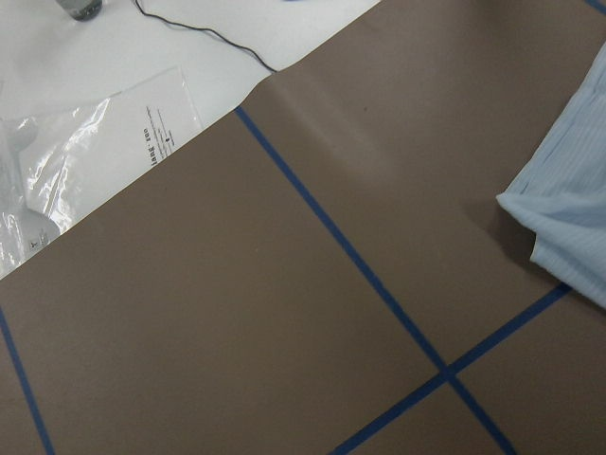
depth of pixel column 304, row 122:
525mm.
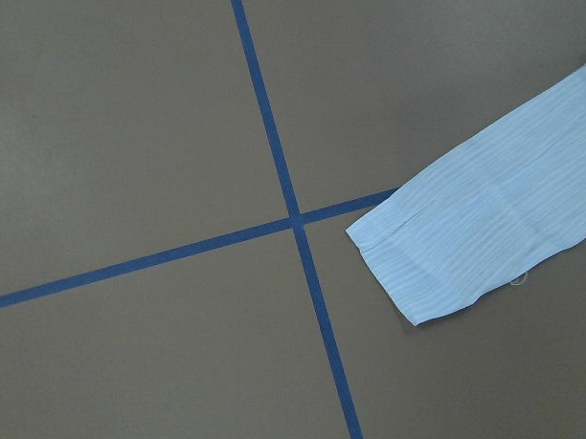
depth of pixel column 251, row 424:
368mm.
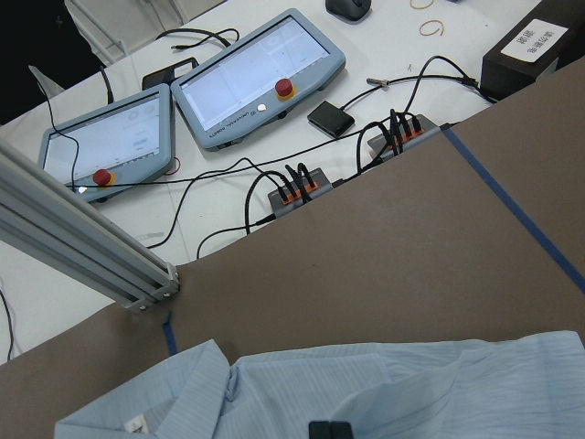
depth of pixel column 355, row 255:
467mm.
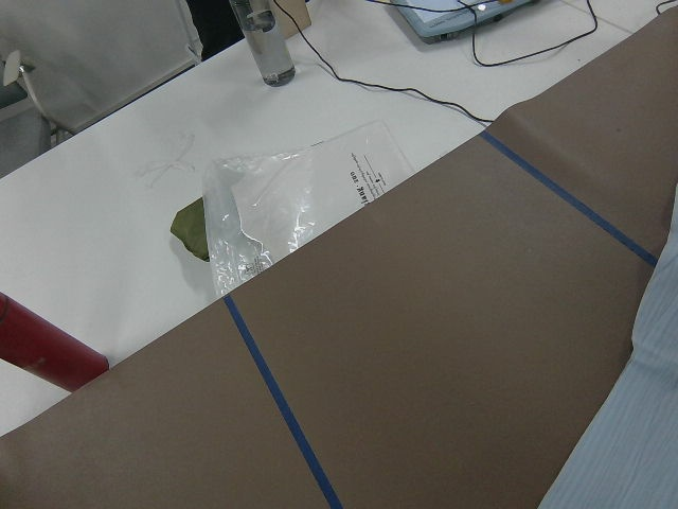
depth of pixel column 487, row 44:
923mm.
